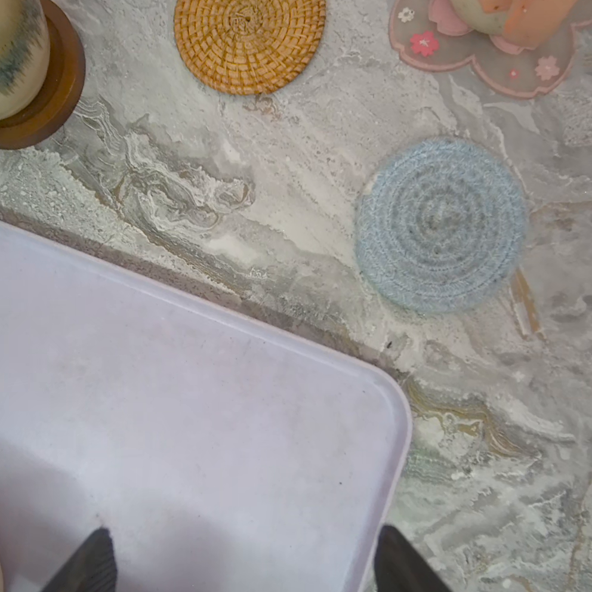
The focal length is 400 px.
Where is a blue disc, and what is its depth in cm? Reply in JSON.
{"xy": [443, 219], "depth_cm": 25.9}
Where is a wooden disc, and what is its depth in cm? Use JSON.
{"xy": [247, 18], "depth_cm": 28.5}
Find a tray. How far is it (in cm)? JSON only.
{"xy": [45, 400], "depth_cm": 27.6}
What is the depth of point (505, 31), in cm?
22.7
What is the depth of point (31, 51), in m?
0.25
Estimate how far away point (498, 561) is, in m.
0.24
